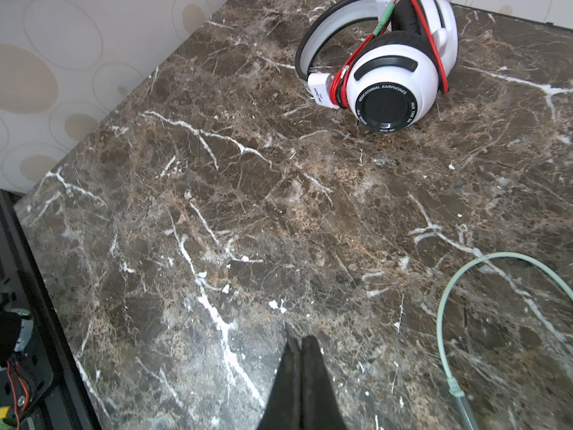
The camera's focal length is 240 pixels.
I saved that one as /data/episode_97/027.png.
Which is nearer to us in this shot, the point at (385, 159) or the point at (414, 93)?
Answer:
point at (414, 93)
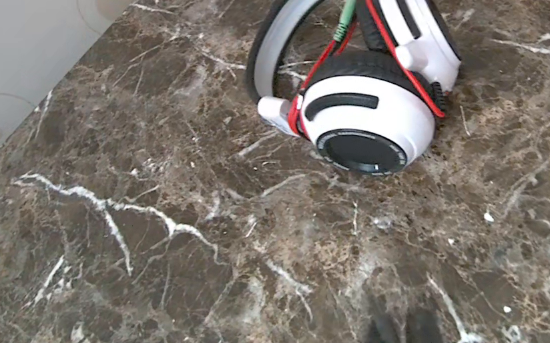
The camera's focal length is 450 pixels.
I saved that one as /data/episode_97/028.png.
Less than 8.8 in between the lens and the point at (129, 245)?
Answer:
No
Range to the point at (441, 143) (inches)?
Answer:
13.5
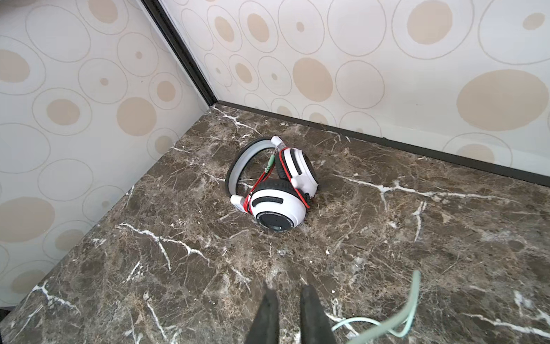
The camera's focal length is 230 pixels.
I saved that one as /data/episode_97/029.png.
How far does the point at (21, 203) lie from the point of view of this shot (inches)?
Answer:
22.7
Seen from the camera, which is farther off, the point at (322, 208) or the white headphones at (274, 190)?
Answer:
point at (322, 208)
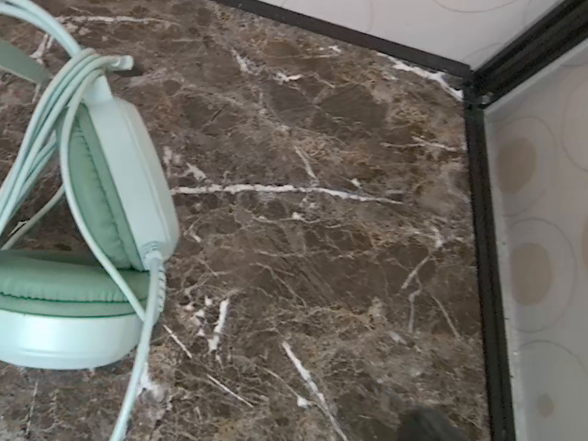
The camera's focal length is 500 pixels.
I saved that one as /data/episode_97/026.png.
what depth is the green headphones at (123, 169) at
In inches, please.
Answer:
9.1
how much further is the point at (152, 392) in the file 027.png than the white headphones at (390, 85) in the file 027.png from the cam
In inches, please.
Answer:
1.8
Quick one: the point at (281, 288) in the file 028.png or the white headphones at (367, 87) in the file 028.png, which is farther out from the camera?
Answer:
point at (281, 288) in the file 028.png
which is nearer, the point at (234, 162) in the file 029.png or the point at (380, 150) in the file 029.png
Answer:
point at (380, 150) in the file 029.png
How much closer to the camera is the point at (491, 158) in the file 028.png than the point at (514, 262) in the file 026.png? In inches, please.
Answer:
10.4
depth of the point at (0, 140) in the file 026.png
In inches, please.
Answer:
14.4
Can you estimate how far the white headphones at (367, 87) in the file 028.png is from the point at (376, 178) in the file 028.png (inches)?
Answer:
4.0
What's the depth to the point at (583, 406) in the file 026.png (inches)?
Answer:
19.4
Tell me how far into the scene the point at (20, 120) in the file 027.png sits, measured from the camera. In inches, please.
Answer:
18.7
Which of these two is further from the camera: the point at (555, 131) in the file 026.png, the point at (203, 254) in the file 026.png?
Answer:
point at (555, 131) in the file 026.png
